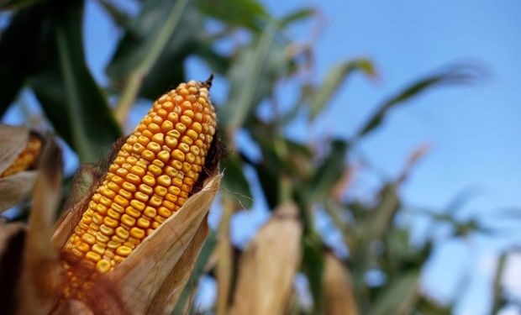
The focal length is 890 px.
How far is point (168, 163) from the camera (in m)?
0.540
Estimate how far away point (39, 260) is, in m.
0.429
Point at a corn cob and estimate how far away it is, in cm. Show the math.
Pixel: (147, 177)
Opposite edges: (70, 276), (209, 80)
Apparent size = √((209 − 70)² + (276 − 80)²) = 240 px
Physical size ≈ 14.5 cm
Depth = focal length × physical size ÷ apparent size = 890 × 14.5 ÷ 240 = 53.8 cm
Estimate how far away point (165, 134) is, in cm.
54.0
